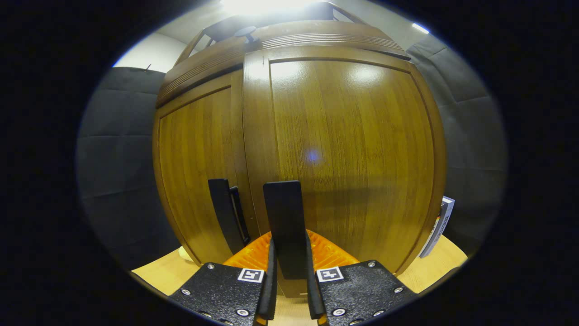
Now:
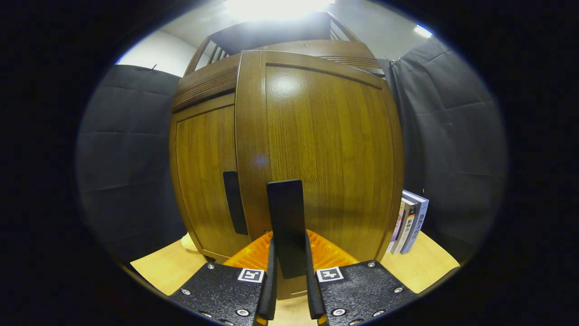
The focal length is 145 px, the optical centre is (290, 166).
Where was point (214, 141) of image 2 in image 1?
[198, 137]
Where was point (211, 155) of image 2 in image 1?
[195, 155]
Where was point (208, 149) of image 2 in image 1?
[192, 148]
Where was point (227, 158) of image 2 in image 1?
[216, 160]
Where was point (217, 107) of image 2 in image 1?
[203, 94]
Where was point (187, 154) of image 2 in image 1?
[170, 155]
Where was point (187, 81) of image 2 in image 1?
[173, 72]
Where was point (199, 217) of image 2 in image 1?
[190, 229]
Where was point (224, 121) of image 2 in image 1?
[210, 111]
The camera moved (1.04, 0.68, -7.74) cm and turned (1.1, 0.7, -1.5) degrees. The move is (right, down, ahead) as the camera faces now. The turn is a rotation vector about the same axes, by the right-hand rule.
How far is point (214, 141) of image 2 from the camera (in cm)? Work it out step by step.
Same point in image 1: (198, 137)
Lens distortion: too large to triangulate
Depth: about 28.1 cm
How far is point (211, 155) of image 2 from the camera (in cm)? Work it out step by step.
Same point in image 1: (195, 155)
Lens distortion: too large to triangulate
Depth: about 28.5 cm
